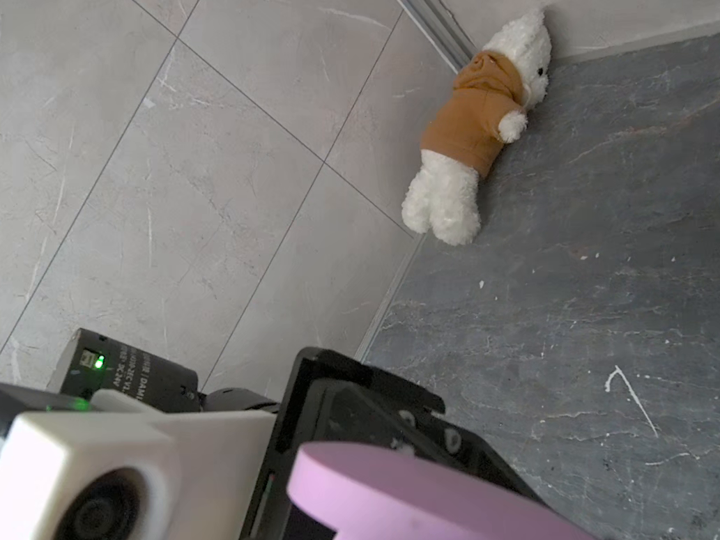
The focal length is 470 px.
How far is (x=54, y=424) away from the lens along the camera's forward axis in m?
0.09

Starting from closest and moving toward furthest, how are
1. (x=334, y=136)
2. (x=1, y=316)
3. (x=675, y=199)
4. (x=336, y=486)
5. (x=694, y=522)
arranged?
(x=336, y=486) → (x=694, y=522) → (x=675, y=199) → (x=1, y=316) → (x=334, y=136)

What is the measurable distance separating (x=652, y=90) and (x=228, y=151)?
529 mm

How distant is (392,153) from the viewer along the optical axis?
2.590 feet

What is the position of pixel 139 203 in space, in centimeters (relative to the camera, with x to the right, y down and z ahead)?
(-28.6, -7.9, 60.0)

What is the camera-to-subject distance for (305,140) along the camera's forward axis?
70.7cm

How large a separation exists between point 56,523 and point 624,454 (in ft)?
1.47

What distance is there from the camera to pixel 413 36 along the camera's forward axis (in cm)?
77.7

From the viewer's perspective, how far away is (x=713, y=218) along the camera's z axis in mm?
448

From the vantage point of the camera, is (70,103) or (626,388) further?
(70,103)

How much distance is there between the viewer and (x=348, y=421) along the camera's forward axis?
0.416 ft

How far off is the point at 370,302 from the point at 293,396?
0.66 meters

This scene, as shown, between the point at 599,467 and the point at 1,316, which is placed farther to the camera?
the point at 1,316

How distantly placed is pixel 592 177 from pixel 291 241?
0.41 metres

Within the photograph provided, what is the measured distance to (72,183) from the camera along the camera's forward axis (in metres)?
0.56

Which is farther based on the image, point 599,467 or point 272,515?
point 599,467

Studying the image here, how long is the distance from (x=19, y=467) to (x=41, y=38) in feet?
1.96

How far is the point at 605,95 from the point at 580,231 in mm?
186

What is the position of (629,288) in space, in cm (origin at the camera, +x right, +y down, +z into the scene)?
(26.7, 1.8, 47.4)

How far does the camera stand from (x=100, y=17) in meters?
0.55

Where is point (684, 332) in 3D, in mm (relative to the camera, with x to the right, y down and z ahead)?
(286, 52, 422)

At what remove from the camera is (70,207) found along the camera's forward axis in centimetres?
56.0

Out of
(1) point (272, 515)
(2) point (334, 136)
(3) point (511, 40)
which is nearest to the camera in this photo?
(1) point (272, 515)
